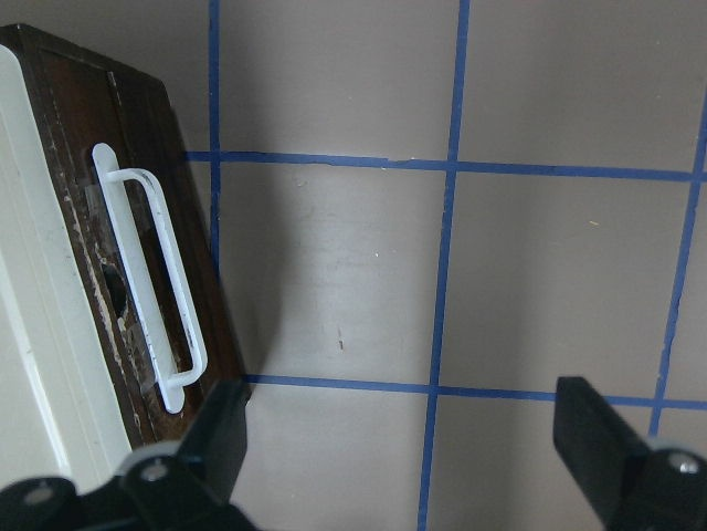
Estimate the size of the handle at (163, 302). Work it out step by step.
Actual size: about 16.3 cm
Opposite edges: (126, 169), (187, 384)
Size in the image = sqrt((187 - 126)^2 + (384 - 169)^2) = 223 px
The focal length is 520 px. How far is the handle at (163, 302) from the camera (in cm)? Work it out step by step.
Depth = focal length * actual size / size in the image = 520 * 16.3 / 223 = 38.0 cm
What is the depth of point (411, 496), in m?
0.582
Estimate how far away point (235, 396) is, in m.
0.132
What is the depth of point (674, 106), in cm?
48.7
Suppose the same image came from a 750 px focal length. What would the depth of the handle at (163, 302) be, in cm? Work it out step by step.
Depth = focal length * actual size / size in the image = 750 * 16.3 / 223 = 54.8 cm
